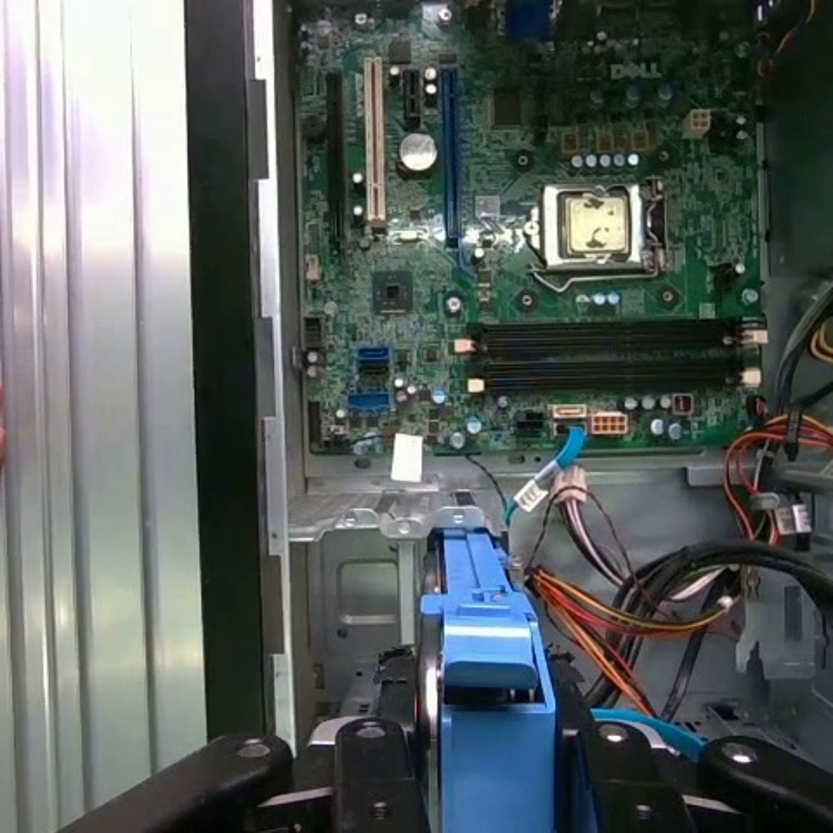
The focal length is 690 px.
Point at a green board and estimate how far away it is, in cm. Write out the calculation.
Location: (537, 104)
Edges: (301, 230), (757, 224)
Size in pixels = √((757 - 301)² + (230 - 224)²) = 456 px
Real size ≈ 24.9 cm
Depth = focal length · real size / size in pixels = 690 · 24.9 / 456 = 37.7 cm
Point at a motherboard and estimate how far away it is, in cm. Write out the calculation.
Location: (533, 264)
Edges: (300, 229), (757, 221)
Size in pixels = √((757 - 300)² + (229 - 221)²) = 457 px
Real size ≈ 24.9 cm
Depth = focal length · real size / size in pixels = 690 · 24.9 / 457 = 37.6 cm
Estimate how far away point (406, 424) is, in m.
0.37
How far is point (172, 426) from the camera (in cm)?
39.6
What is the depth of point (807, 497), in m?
0.33
